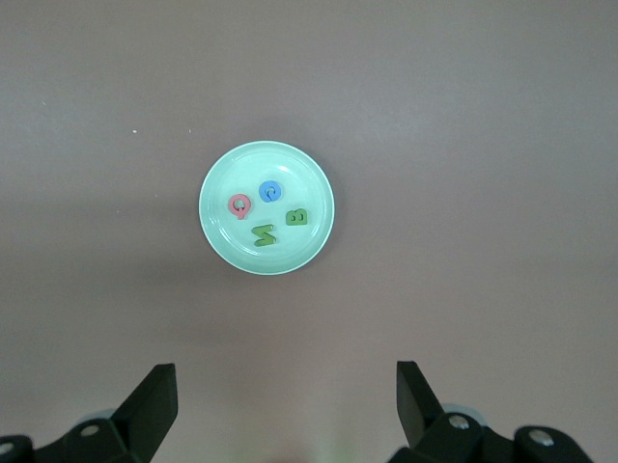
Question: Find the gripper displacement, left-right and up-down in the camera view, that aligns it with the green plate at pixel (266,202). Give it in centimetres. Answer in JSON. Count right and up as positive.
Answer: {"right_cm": -5.2, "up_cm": 6.0}

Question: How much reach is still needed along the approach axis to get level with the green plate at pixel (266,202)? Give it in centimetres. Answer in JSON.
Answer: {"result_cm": 40.8}

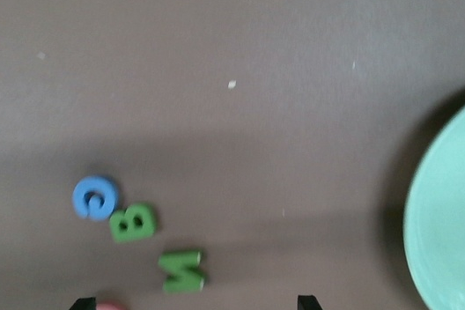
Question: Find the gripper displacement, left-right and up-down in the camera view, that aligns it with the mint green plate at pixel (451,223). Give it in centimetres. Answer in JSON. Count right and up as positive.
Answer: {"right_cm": 17.3, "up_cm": 2.0}

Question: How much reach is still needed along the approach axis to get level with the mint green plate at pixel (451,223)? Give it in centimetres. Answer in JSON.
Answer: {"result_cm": 7.3}

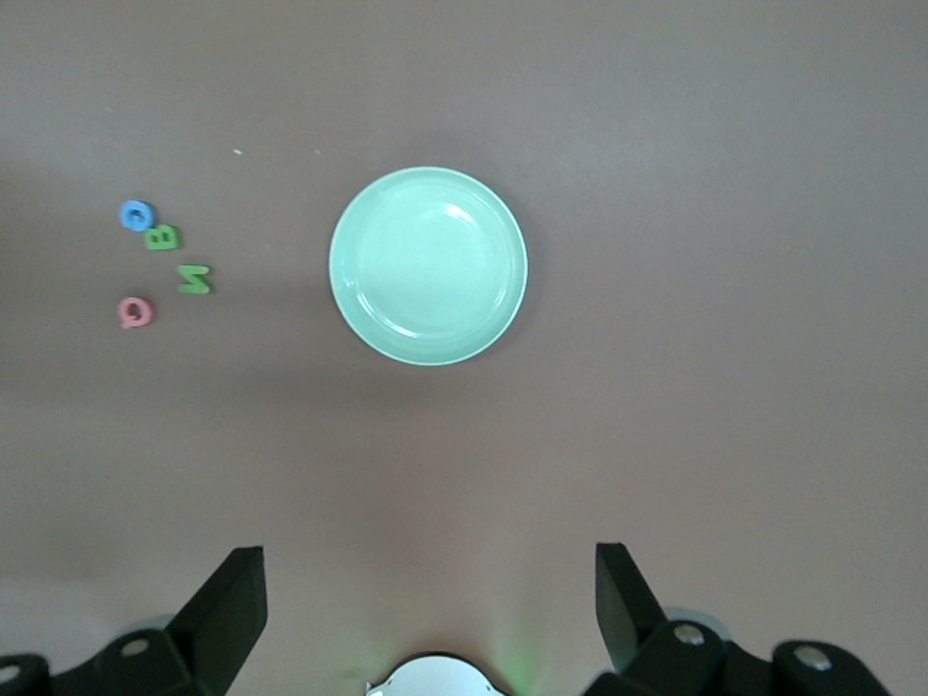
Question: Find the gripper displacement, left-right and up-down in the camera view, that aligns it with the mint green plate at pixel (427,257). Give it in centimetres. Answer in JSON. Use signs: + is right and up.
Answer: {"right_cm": -2.7, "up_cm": 10.6}

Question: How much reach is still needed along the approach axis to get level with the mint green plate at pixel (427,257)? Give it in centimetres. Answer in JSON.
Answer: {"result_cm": 42.9}

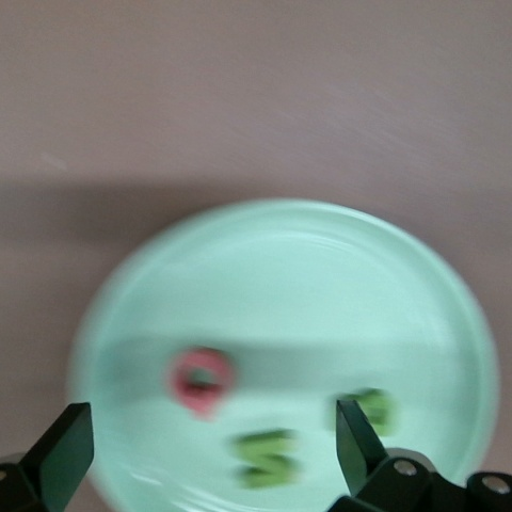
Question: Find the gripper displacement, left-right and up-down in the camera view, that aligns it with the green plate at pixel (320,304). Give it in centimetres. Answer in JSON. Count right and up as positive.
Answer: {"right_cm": 5.1, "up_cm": 3.1}

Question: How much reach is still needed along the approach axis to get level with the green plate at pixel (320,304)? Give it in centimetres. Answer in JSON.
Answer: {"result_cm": 4.5}

